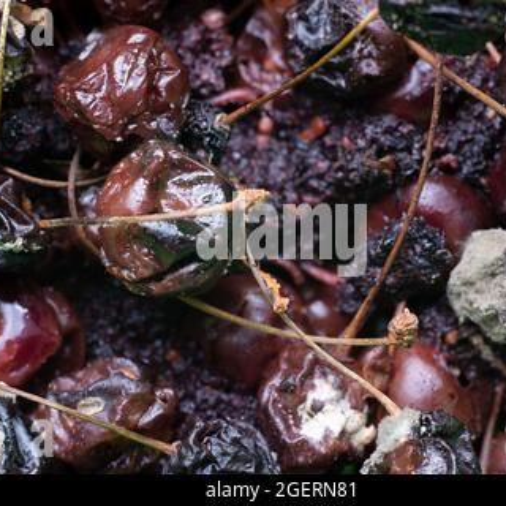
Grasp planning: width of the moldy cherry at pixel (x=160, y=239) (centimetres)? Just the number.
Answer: 1.9
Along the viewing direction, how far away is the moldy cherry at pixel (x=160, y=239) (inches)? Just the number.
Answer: 7.4
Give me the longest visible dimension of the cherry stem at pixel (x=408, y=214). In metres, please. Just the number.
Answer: 0.039
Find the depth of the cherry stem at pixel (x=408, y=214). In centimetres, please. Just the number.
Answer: 19.8
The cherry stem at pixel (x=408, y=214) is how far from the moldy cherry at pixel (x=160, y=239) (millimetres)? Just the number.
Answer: 34
